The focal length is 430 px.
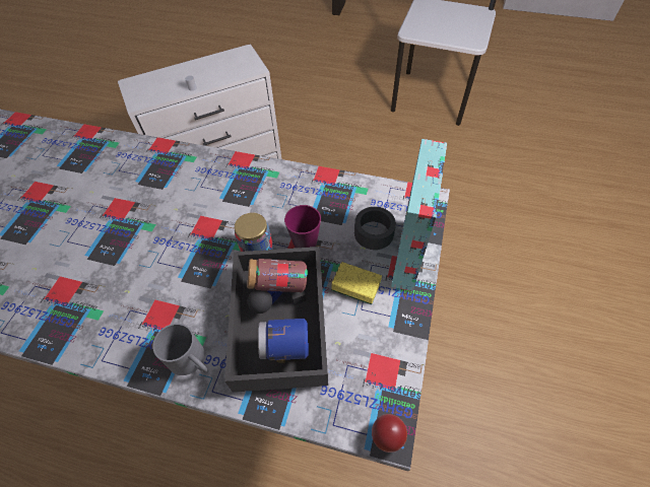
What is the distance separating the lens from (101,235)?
3.719 ft

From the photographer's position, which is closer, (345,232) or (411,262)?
(411,262)

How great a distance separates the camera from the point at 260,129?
1846 millimetres

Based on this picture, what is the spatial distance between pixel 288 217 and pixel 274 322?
291 mm

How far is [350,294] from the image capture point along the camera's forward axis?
100.4 cm

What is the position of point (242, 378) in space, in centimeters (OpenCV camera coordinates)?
(-16.0, 26.3, 83.8)

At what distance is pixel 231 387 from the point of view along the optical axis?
869 mm

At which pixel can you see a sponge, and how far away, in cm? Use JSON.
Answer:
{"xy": [355, 283], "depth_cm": 99.8}

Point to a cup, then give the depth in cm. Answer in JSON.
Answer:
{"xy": [303, 223], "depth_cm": 110.0}

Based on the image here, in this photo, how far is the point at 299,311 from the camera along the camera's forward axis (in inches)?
39.18

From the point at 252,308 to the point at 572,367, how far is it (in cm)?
136.6

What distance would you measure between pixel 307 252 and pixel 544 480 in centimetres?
118.6

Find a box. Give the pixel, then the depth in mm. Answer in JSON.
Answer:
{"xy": [419, 213], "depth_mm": 792}

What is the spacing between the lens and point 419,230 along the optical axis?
830mm

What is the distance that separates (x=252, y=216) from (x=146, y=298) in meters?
0.318

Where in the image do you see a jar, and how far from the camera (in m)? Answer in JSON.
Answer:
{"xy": [276, 275], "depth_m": 0.917}

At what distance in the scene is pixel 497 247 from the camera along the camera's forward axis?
1983mm

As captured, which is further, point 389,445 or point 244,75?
point 244,75

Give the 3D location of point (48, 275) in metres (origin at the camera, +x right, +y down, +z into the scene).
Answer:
(-0.683, 0.079, 1.068)

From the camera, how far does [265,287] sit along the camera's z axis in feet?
3.032

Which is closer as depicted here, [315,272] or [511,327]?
[315,272]
